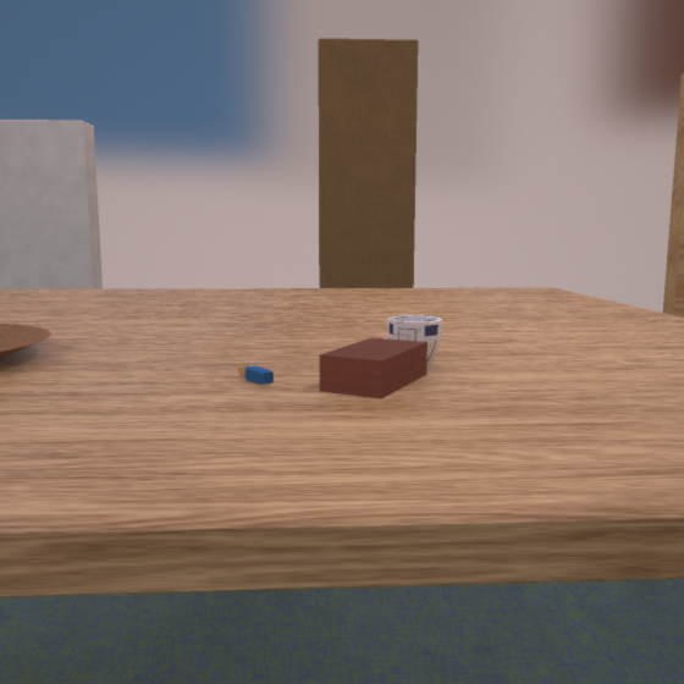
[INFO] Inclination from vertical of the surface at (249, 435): 90°
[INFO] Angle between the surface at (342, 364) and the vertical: 1°
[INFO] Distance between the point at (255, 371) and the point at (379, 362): 4.0 in
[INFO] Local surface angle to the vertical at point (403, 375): 0°
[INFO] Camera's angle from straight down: 81°
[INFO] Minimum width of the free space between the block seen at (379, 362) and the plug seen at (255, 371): 1.6 in
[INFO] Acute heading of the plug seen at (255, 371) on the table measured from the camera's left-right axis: 49°
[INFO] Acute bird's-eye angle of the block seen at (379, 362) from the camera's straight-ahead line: 27°
